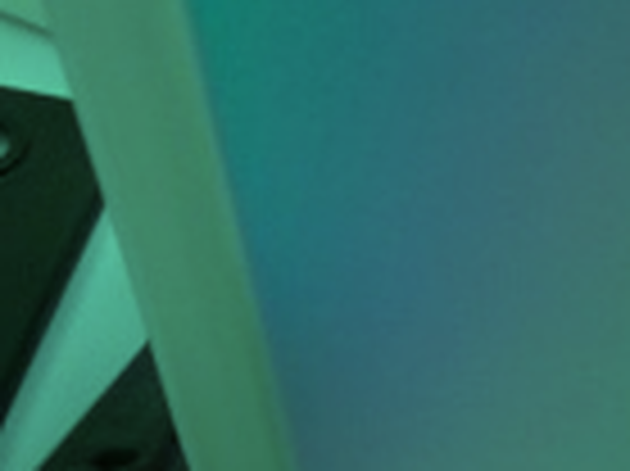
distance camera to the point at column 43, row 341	10 inches
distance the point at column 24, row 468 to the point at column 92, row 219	3 inches
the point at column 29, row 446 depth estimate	9 inches
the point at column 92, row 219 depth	11 inches
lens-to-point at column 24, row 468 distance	9 inches
